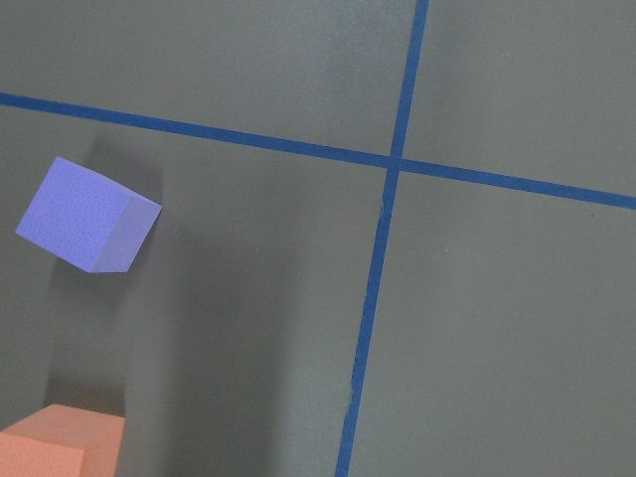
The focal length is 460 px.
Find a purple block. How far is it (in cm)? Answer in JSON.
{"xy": [87, 229], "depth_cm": 31.7}
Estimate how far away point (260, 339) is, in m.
0.373
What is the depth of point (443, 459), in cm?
36.6
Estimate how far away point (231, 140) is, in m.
0.382
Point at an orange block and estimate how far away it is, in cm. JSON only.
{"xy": [60, 445], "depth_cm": 30.8}
